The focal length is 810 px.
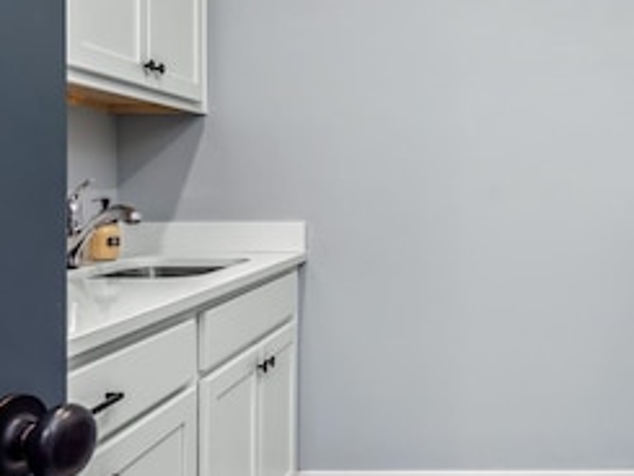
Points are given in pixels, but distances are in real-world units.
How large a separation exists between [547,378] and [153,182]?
1480 millimetres

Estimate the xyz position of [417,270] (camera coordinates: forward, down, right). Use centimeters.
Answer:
(275, 11, 35)

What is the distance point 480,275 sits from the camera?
2696 millimetres

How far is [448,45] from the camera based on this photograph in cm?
266

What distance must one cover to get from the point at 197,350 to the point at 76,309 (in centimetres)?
37

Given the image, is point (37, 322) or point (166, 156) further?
point (166, 156)

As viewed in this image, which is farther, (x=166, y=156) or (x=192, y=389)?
(x=166, y=156)

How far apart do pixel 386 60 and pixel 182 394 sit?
1.37 m

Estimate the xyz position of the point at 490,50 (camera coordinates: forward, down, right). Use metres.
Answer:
(2.63, -0.63, 0.58)

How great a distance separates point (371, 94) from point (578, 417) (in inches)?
51.2

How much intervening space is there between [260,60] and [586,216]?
1213 millimetres

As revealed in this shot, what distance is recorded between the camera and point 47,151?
0.71 meters

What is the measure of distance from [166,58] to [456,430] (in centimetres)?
150

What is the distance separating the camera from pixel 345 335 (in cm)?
281

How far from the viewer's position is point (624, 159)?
2556 mm

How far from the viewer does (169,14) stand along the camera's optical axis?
2.50 meters

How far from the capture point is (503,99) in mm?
2636

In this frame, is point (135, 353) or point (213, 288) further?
point (213, 288)

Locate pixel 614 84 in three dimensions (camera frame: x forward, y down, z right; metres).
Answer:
(2.54, -0.52, 0.99)

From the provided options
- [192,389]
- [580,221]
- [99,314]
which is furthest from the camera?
[580,221]

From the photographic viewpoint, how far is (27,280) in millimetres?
684

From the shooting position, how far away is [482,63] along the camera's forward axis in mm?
2642

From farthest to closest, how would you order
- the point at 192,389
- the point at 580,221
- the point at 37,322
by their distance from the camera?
the point at 580,221 → the point at 192,389 → the point at 37,322
